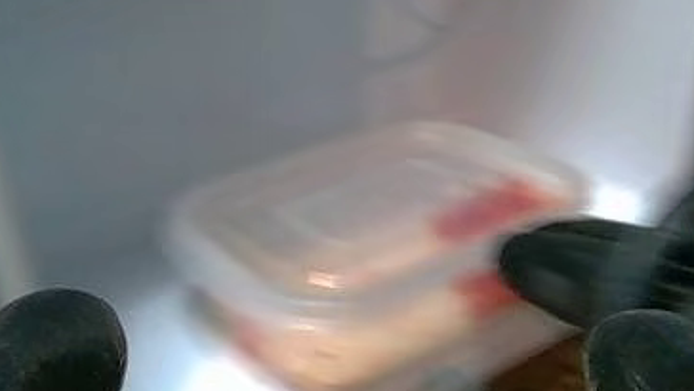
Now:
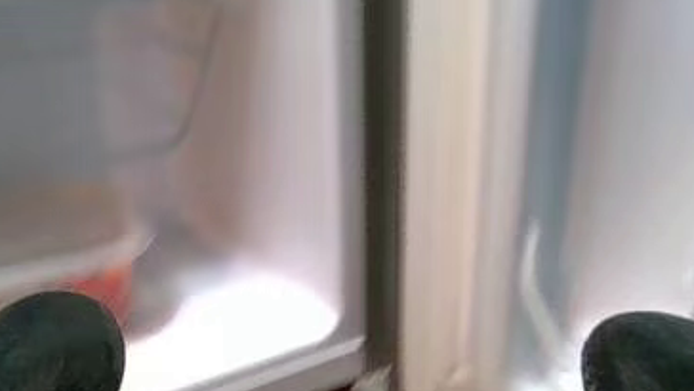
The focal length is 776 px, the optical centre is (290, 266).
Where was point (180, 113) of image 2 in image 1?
[437, 22]
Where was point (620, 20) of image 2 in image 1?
out of view
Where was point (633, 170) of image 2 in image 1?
out of view
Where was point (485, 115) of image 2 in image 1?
out of view
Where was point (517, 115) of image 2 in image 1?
out of view
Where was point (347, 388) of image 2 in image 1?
hidden
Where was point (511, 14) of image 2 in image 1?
out of view
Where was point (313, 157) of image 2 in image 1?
[661, 57]
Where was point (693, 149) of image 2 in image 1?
out of view
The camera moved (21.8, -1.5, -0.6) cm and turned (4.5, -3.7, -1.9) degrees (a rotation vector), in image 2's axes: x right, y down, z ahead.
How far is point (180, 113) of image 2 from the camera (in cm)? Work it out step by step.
Match in image 1: (437, 22)
Lens distortion: small
Corrected for the turn = (437, 22) rotated by (-4.5, 3.7, 1.9) degrees = (493, 90)
Parallax in x = 493 - 180 = 313 px
Pixels from centre = 493 - 290 = 203 px
Depth = (focal length · move right - pixels from centre · move ahead) / parallax = (776 · 21.8 - 203 · (-0.6)) / 313 = (16916.8 - (-121.8)) / 313 = 17038.6 / 313 = 54.4 cm
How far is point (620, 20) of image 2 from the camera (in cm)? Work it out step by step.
Match in image 1: out of view, so can't triangulate
Depth ≈ 29.3 cm
